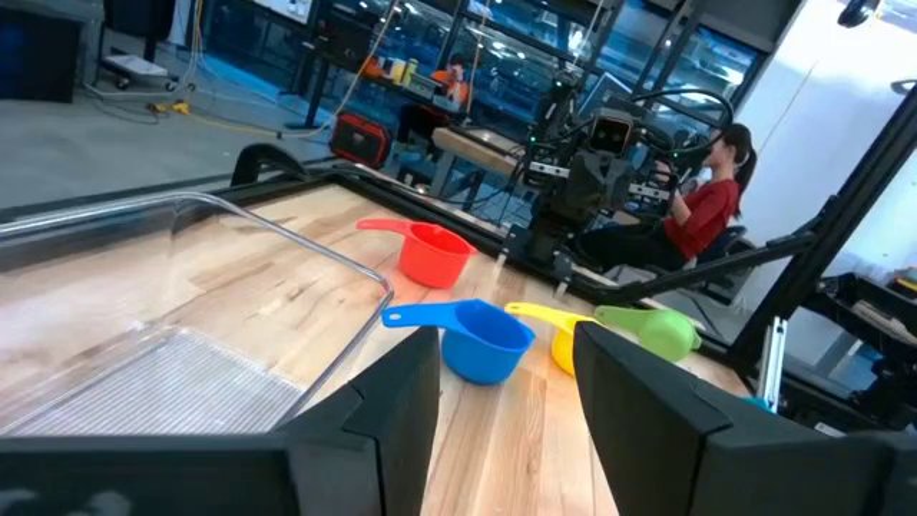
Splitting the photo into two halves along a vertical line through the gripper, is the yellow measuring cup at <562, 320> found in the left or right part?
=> right
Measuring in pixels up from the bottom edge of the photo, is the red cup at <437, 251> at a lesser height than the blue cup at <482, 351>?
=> no
